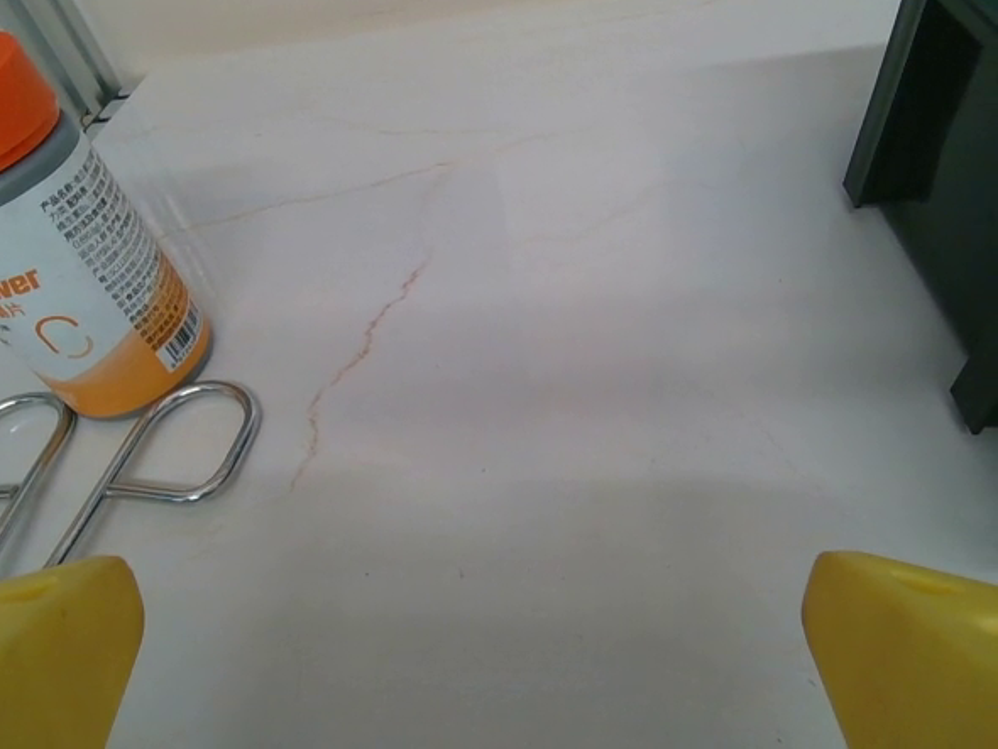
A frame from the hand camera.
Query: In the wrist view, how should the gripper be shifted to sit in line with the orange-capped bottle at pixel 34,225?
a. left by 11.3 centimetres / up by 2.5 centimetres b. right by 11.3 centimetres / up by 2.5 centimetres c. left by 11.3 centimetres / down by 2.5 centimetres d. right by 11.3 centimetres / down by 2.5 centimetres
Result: a
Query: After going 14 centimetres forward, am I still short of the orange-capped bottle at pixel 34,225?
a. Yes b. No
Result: b
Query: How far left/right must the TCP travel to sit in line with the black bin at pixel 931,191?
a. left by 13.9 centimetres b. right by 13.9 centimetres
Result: b
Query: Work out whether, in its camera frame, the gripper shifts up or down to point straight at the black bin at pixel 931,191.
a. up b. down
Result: a
